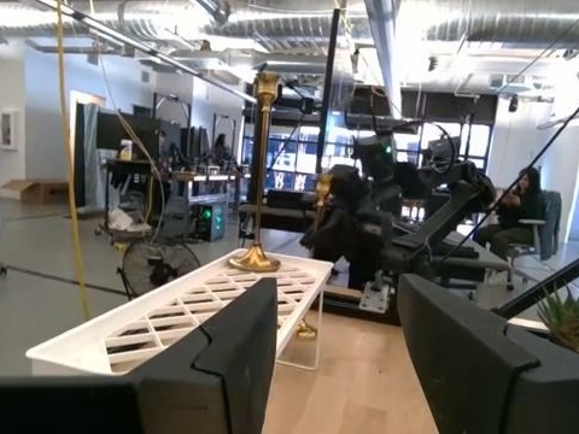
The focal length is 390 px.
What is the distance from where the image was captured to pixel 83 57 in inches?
208.25

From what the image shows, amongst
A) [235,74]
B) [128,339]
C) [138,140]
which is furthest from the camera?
[235,74]

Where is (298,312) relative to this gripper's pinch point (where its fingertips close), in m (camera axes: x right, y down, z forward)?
(-0.005, 0.065, 0.236)

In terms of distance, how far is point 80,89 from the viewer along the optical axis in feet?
17.44

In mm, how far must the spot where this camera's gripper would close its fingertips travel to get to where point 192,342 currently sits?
51

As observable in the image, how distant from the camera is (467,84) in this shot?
183.75 inches

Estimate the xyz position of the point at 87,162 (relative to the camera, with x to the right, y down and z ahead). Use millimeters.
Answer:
(-2641, -717, 5154)

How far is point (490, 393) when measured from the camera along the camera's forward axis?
0.06 m

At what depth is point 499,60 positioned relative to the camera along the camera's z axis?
4.30 metres

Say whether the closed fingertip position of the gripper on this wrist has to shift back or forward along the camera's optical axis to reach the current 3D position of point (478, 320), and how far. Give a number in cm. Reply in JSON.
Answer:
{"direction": "back", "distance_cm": 3.6}

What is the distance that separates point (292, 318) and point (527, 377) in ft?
0.94

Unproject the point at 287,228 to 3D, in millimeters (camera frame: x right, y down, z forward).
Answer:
(-5, 34, 1143)

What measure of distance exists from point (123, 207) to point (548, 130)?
17.129ft

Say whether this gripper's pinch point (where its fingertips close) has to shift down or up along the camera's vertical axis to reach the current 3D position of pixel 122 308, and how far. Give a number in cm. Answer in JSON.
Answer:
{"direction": "down", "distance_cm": 5.2}

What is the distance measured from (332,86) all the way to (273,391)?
0.79m

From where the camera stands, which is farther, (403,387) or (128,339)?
(403,387)

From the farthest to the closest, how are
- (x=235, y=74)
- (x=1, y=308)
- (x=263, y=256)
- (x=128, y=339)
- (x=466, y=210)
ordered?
(x=235, y=74)
(x=1, y=308)
(x=466, y=210)
(x=263, y=256)
(x=128, y=339)

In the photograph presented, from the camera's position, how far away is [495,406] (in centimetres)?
6.1

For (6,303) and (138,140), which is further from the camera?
(138,140)

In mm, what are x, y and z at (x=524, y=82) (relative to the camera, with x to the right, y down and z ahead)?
(2762, -1584, 4512)

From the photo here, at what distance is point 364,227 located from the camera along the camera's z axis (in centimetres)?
59.1

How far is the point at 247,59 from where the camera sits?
5.25m

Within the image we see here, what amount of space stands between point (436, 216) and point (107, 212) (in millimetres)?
4562

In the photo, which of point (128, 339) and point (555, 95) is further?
point (555, 95)

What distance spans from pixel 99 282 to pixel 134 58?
3413mm

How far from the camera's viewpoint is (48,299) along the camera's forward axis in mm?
2734

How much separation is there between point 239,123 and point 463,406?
5688 millimetres
